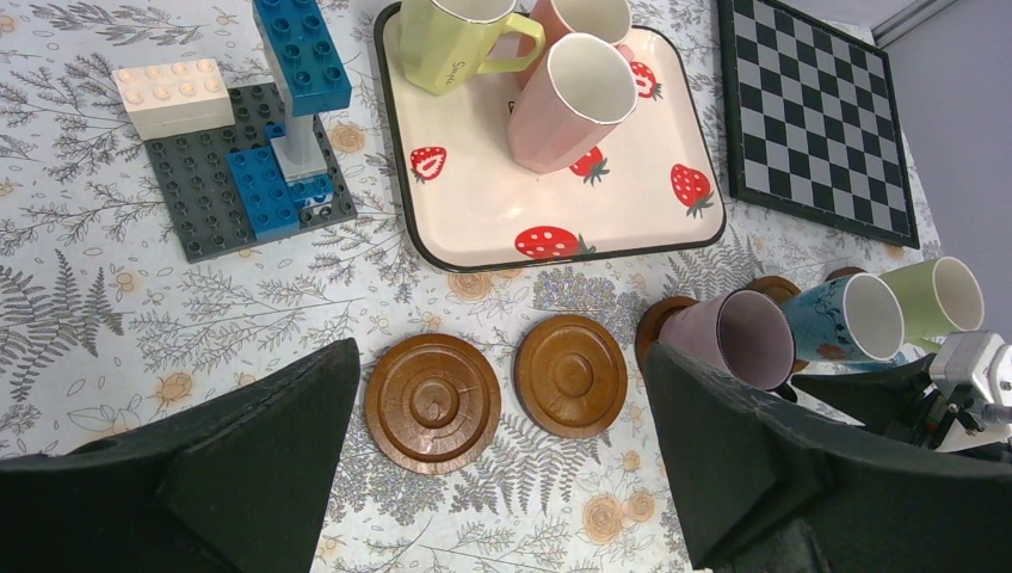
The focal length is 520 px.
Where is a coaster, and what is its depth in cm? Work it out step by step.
Location: (433, 402)
Edge pixels: (433, 334), (433, 473)
Size in pixels = 473 − 334 = 139 px
True size ≈ 10.7 cm
Depth = focal length × true size ÷ size in pixels = 520 × 10.7 ÷ 139 = 40.0 cm
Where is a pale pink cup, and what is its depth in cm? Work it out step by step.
Location: (563, 130)
Edge pixels: (511, 151), (620, 54)
Size in pixels = √((620 − 511)² + (151 − 54)²) = 146 px
True size ≈ 12.2 cm
Depth = focal length × true size ÷ size in pixels = 520 × 12.2 ÷ 146 = 43.5 cm
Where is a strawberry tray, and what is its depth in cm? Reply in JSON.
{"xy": [497, 215], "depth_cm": 47.3}
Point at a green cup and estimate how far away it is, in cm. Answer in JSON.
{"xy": [936, 287], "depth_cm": 54.5}
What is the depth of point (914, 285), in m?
0.536
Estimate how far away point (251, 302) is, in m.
0.382
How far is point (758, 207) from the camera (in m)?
0.613
